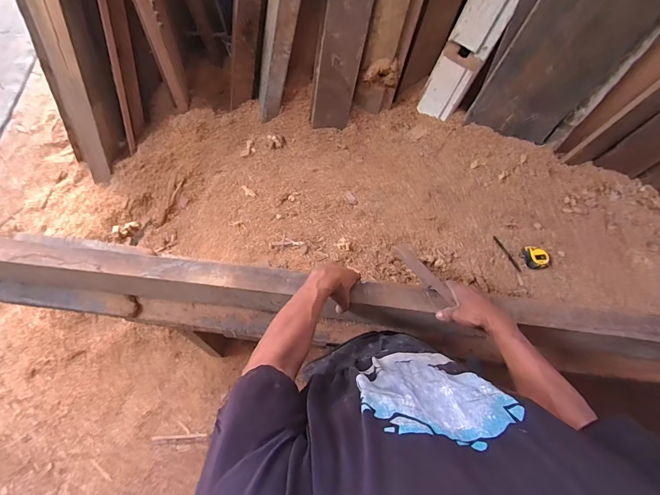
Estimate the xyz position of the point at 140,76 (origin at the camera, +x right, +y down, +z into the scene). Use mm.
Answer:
(-704, -634, 1235)

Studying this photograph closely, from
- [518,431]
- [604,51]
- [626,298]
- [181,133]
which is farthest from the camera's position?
[181,133]

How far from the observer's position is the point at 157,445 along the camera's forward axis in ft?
4.399

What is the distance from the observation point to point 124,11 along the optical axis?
3.408ft

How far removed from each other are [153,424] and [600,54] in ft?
6.495

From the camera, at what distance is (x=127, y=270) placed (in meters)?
0.732

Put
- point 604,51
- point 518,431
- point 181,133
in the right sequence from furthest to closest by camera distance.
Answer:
point 181,133 > point 604,51 > point 518,431

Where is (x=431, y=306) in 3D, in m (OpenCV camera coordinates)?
(0.218, 0.126, 0.715)

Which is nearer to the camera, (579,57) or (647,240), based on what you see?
(579,57)

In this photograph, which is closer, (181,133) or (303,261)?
(303,261)

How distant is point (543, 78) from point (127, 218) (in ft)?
5.284

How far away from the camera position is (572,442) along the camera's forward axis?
0.872ft

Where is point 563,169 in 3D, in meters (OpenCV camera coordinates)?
(0.821, -0.273, 1.168)

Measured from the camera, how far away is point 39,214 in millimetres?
1646

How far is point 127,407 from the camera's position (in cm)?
135.7

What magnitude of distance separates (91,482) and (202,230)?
1.065m

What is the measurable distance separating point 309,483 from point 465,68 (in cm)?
118.1

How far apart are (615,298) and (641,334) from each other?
15.84 inches

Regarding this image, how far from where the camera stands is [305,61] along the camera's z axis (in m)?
1.118

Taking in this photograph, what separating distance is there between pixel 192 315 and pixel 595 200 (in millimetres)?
1335

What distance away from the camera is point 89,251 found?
766mm

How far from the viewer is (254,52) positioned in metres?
1.136
